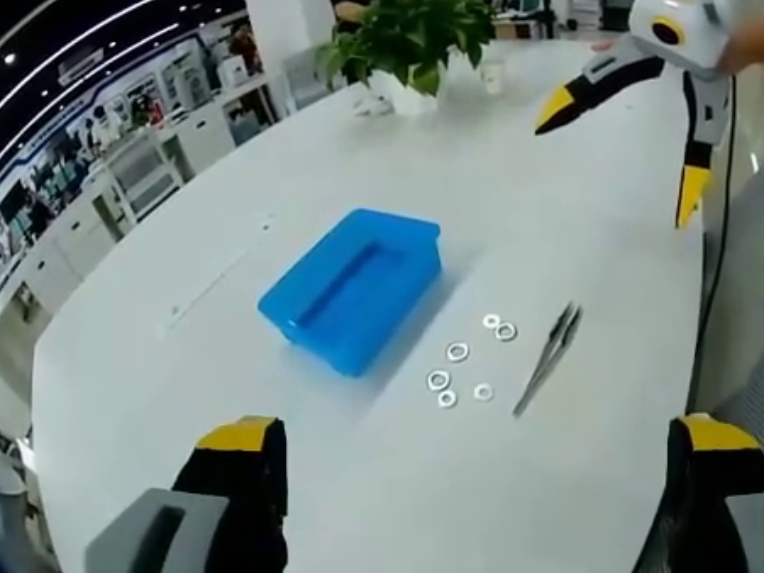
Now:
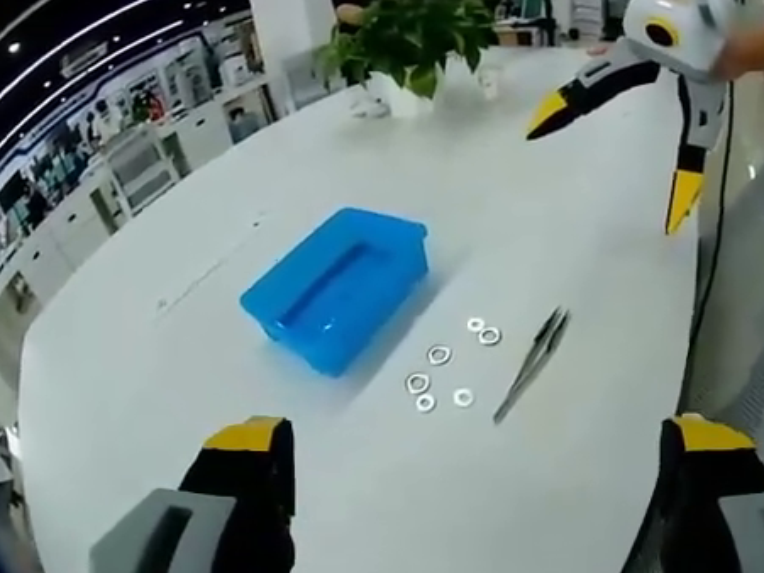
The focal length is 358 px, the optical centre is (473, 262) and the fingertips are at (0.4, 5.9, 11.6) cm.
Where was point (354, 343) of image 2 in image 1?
[373, 343]
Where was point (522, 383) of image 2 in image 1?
[539, 377]
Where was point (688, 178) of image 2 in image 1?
[695, 174]
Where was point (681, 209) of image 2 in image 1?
[690, 204]
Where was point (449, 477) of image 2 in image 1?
[472, 470]
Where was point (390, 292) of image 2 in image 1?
[406, 291]
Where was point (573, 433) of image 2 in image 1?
[589, 424]
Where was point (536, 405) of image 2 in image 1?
[553, 399]
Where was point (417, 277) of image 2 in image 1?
[431, 276]
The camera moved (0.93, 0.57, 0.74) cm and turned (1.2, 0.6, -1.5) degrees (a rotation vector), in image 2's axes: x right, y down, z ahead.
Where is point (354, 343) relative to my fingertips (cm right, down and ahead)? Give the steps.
In image 1: (373, 343)
Lens distortion: too large to triangulate
Depth: about 29.4 cm
Right of the camera: about -10.3 cm
Down from the camera: about 7.0 cm
Offset = (right, down, depth) - fingertips = (-10.3, 7.0, 29.4) - (0.4, 5.9, 11.6) = (-10.7, 1.1, 17.8) cm
Would closing now pinch that exact spot? no
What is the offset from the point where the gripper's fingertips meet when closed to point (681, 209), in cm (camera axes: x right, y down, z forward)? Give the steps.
In image 1: (690, 204)
Lens distortion: too large to triangulate
Depth: about 22.2 cm
Right of the camera: about 14.9 cm
Down from the camera: about -3.8 cm
Offset = (right, down, depth) - fingertips = (14.9, -3.8, 22.2) - (0.4, 5.9, 11.6) = (14.5, -9.7, 10.6) cm
Would closing now pinch that exact spot? no
